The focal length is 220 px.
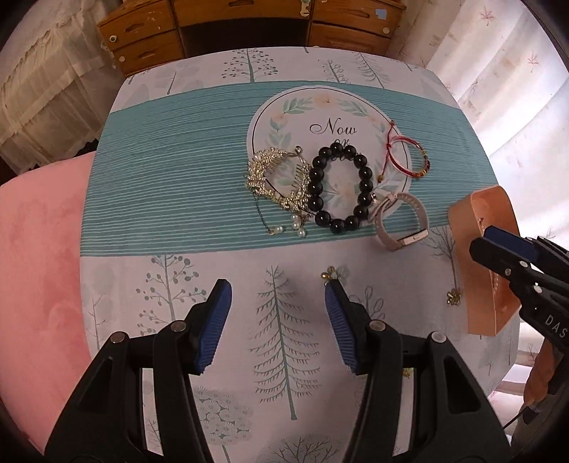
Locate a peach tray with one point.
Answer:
[473,291]

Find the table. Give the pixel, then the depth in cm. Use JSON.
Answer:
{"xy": [167, 296], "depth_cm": 18.6}

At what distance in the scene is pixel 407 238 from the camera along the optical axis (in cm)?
18.7

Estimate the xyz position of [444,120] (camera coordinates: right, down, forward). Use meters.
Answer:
(0.296, -0.184, 0.274)

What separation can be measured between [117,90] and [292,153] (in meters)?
1.10

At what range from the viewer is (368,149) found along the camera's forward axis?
0.786ft

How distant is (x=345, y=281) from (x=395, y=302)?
0.06 meters

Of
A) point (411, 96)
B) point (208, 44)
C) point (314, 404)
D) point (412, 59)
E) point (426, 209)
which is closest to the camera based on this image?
point (314, 404)

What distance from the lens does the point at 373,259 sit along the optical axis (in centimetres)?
20.4

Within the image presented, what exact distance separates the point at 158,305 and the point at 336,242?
18.9 centimetres

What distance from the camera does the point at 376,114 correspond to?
25.9 centimetres

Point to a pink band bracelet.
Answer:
[402, 223]

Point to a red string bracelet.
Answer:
(407, 160)

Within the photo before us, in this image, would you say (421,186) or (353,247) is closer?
(353,247)

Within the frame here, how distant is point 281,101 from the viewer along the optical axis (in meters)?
0.26

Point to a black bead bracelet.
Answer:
[340,189]

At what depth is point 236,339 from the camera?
0.586ft

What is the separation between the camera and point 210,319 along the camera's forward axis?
0.09m

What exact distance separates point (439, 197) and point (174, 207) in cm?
32.0

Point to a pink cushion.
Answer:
(39, 256)

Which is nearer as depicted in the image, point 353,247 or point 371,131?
point 353,247

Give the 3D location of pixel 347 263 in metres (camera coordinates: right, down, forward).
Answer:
(0.066, 0.039, 0.202)

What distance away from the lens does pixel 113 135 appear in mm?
238
